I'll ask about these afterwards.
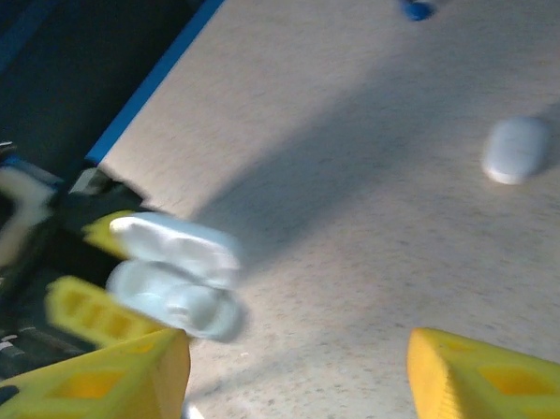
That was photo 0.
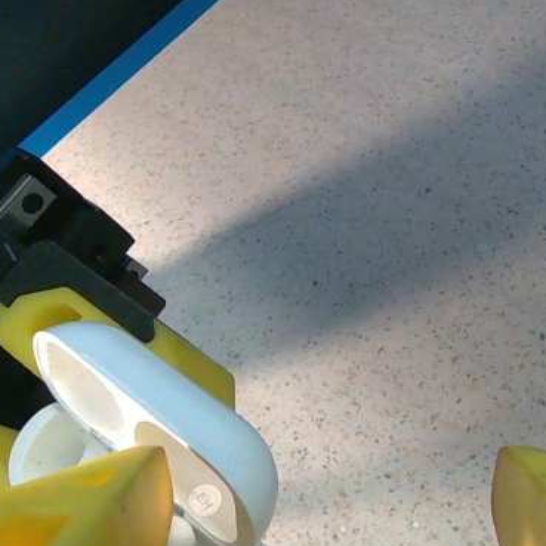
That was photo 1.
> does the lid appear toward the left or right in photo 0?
Left
